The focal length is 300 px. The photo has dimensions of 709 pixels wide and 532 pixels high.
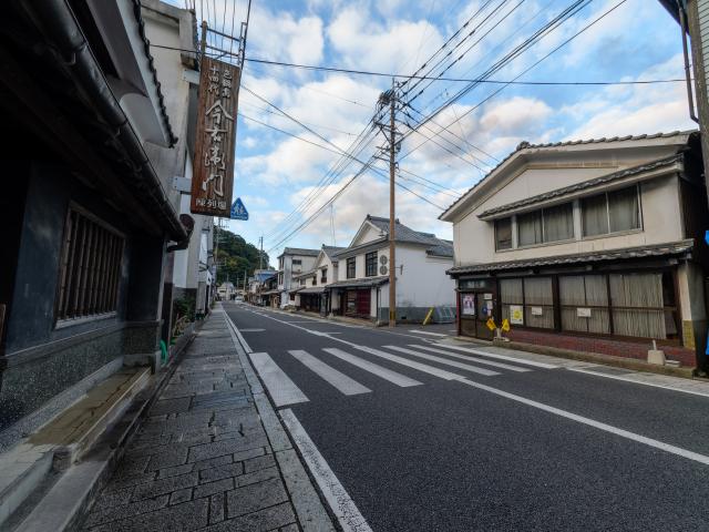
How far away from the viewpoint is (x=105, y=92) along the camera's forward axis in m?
2.00

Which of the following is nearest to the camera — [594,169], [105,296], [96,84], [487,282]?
[96,84]

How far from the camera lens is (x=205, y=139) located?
7.42 meters

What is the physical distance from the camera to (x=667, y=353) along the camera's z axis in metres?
8.14

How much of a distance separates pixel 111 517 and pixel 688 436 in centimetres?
668

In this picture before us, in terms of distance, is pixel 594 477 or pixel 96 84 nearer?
pixel 96 84

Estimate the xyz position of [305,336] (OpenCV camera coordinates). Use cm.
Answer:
(-238, 339, 1468)

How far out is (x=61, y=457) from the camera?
2.78 m

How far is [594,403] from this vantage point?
540 centimetres

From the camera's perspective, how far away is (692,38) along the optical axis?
798 centimetres

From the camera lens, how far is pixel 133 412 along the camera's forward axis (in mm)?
4309

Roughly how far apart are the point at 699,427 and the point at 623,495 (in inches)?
121

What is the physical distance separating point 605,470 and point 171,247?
8.96 meters

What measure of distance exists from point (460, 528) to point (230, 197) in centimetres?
747

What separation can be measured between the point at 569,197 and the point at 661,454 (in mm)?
9360

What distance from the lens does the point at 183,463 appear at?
3.25 meters

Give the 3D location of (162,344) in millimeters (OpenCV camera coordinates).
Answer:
(-4577, 1860, 7254)

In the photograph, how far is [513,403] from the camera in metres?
5.30

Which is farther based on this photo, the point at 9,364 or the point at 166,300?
the point at 166,300

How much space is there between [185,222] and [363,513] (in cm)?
881

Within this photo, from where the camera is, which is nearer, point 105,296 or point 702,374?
point 105,296

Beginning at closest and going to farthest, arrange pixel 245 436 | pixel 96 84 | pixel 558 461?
pixel 96 84
pixel 558 461
pixel 245 436

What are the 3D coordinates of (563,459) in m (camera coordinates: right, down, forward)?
(2.34, 2.17, 3.41)
